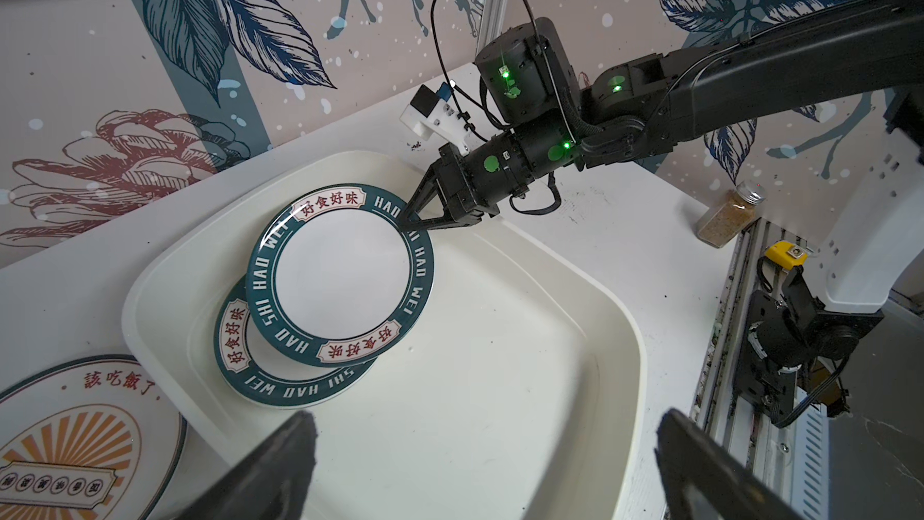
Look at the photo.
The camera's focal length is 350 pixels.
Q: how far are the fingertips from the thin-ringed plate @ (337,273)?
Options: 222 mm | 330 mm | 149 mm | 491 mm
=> 330 mm
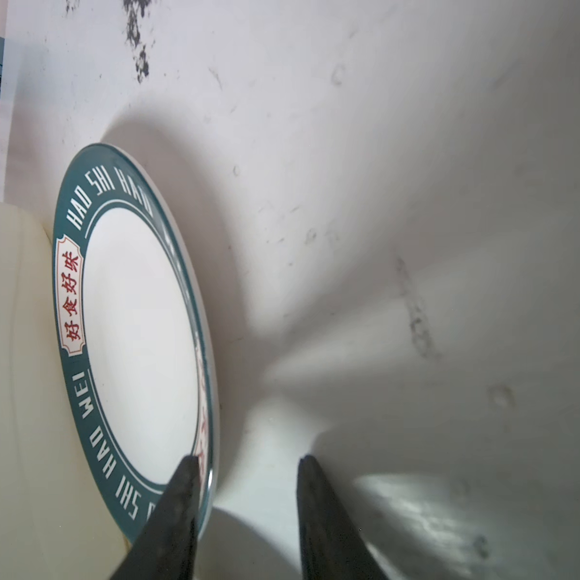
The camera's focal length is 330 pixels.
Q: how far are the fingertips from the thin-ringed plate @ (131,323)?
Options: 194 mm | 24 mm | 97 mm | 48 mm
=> 97 mm
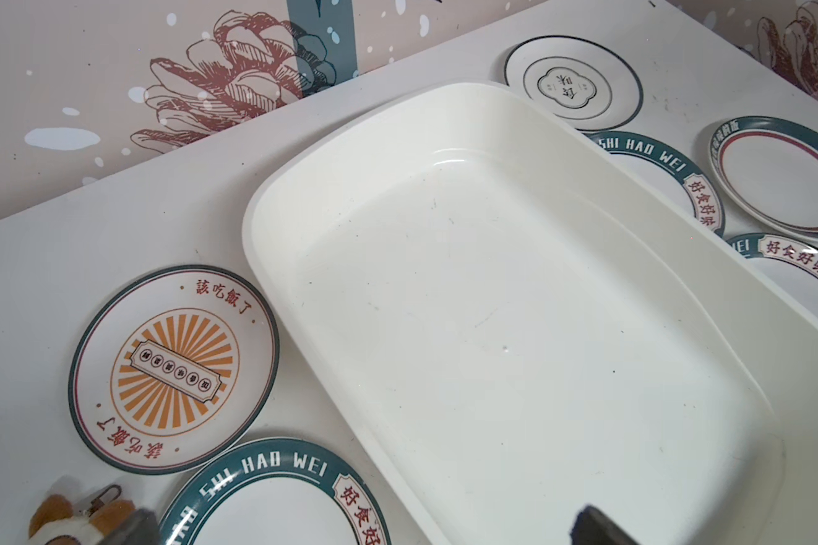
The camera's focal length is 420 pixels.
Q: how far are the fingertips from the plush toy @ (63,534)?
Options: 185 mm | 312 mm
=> 312 mm
